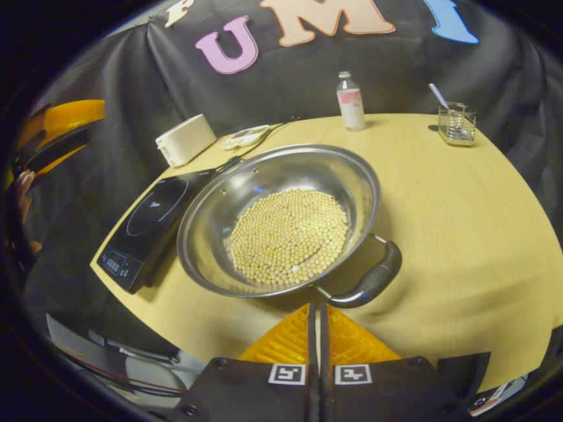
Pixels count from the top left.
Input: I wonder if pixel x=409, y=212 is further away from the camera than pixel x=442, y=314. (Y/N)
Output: Y
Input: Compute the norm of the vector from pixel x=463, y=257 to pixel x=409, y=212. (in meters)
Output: 0.110
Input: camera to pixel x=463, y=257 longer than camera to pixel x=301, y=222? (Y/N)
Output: N
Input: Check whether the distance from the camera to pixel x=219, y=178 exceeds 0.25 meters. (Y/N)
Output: Y
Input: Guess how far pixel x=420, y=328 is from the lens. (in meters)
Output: 0.141
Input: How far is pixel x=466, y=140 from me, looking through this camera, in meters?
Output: 0.304
